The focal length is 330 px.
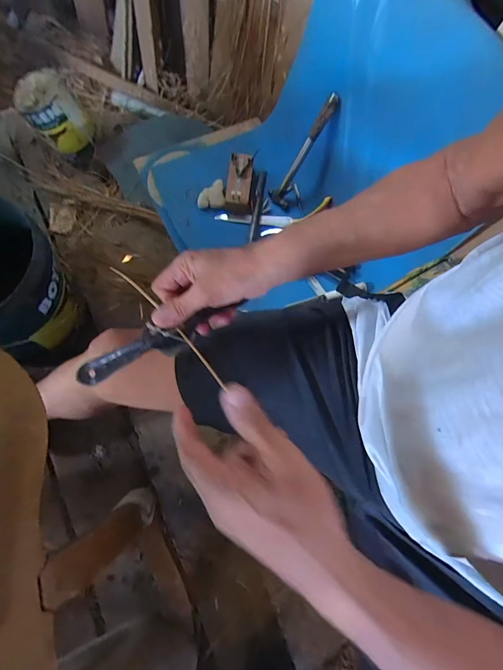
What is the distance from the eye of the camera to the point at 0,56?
138.4 centimetres

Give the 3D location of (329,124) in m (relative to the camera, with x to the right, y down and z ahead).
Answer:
(0.164, -0.443, 0.686)

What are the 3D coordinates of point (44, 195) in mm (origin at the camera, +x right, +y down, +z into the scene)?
(-670, -454, 1061)

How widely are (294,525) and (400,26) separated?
778 mm

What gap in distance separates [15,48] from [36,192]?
0.930 m

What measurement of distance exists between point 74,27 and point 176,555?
2.365 meters

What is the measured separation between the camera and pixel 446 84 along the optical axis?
649 mm

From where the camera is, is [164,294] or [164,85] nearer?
[164,294]

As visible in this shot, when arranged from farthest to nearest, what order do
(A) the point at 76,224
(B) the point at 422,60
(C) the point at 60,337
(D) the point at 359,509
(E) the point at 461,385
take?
(A) the point at 76,224 > (C) the point at 60,337 > (B) the point at 422,60 > (D) the point at 359,509 > (E) the point at 461,385

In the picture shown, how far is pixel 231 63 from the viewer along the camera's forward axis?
95.2 centimetres

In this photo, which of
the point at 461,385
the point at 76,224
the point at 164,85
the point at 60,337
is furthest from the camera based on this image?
the point at 164,85

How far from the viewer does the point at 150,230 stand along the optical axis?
927 millimetres

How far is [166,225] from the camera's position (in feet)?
2.509

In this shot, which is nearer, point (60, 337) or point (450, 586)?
point (450, 586)

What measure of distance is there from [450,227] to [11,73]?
6.291 ft

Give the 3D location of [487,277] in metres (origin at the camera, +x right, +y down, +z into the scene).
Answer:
(0.152, -0.038, 0.213)

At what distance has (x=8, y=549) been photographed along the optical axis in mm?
288

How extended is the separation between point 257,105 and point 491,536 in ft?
3.703

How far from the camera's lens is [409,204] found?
12.90 inches

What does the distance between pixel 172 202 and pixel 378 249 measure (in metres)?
0.566

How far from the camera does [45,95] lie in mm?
949

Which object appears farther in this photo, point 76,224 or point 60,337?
point 76,224

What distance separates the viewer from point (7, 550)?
28.7 centimetres
